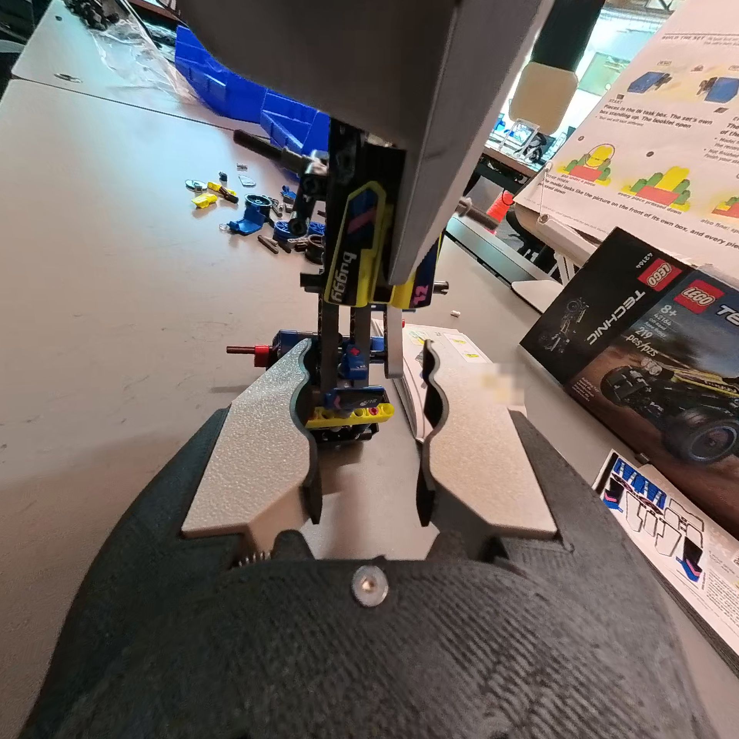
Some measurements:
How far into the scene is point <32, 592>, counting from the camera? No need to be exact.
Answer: 11 cm
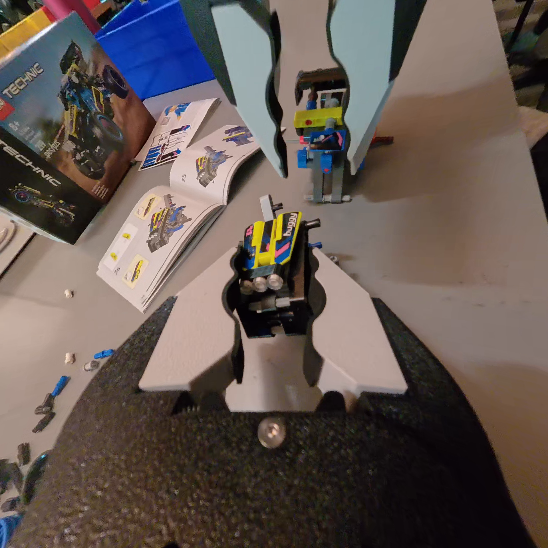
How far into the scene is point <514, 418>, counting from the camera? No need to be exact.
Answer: 11 cm
